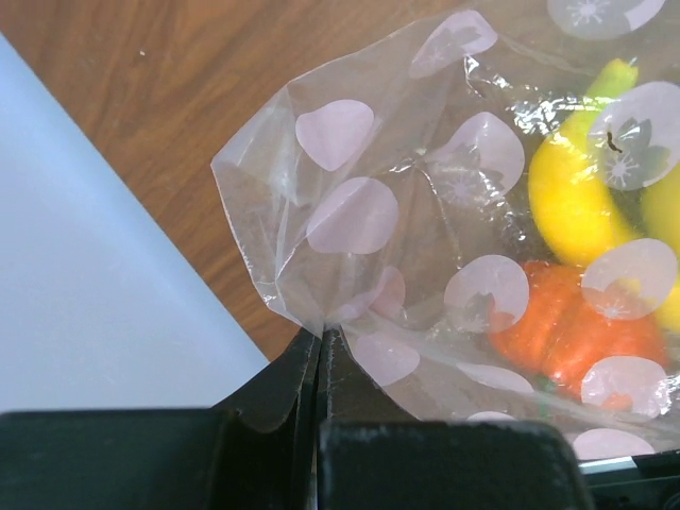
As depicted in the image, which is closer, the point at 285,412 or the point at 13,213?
the point at 285,412

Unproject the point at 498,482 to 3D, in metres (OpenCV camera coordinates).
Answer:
(0.011, 0.017, 0.030)

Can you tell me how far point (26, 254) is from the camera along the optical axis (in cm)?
30.5

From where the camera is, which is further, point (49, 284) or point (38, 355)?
point (49, 284)

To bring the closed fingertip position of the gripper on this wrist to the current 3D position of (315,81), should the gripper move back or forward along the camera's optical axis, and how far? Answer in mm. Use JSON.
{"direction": "forward", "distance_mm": 88}

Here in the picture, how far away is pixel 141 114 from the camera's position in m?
0.30

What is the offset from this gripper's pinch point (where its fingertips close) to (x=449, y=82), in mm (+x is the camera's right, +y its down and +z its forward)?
(64, -120, 75)

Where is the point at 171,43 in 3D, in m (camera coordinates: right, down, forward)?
(-0.115, -0.141, 0.268)

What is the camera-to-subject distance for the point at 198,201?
32.1cm

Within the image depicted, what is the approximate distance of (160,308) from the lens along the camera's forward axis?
36.6cm

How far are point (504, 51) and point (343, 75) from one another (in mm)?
85

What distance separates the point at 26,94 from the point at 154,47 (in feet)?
0.52

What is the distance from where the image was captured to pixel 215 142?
29.0 centimetres

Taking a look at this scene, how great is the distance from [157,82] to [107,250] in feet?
0.50

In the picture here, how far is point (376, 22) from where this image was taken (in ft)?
0.71

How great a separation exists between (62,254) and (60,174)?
0.07 m

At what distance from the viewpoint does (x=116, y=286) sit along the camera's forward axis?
0.34 metres

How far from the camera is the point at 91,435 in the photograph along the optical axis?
0.03 meters

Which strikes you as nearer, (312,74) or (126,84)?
(312,74)

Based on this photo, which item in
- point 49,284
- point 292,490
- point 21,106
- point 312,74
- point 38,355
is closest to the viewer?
point 292,490

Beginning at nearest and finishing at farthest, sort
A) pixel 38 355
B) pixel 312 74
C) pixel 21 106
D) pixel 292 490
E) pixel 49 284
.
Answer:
pixel 292 490
pixel 312 74
pixel 38 355
pixel 49 284
pixel 21 106

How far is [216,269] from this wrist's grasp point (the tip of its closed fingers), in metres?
0.22

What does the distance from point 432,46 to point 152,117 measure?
206 millimetres

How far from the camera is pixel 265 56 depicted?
0.25 meters

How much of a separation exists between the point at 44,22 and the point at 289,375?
354 millimetres

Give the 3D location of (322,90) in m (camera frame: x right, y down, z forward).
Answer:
(-0.014, -0.097, 0.240)

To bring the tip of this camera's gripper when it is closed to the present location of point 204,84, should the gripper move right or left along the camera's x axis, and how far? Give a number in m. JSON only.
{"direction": "left", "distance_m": 0.086}
